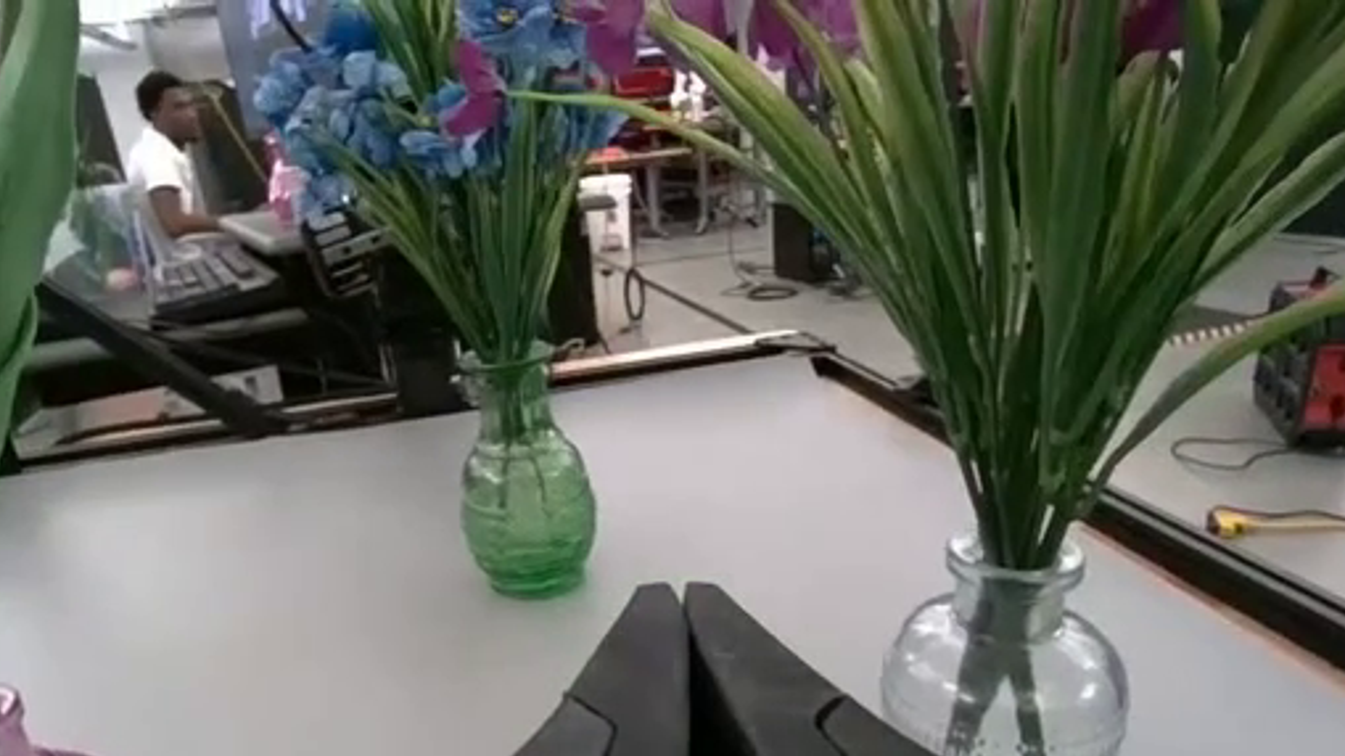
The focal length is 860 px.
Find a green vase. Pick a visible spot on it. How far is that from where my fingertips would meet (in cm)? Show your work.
Where the fingertips would meet: pixel (679, 628), depth ≈ 10.9 cm
Green vase: pixel (529, 506), depth ≈ 44.7 cm
Forward = object depth - fingertip depth = 44.7 - 10.9 = 33.8 cm
Right of the fingertips ≈ -4.6 cm
Down from the fingertips ≈ -0.6 cm
Straight-line distance = sqrt(forward^2 + right^2 + down^2) = sqrt(33.8^2 + (-4.6)^2 + (-0.6)^2) = 34.1 cm
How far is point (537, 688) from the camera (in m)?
0.38
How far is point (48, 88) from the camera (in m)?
0.18
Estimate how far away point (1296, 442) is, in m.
2.91
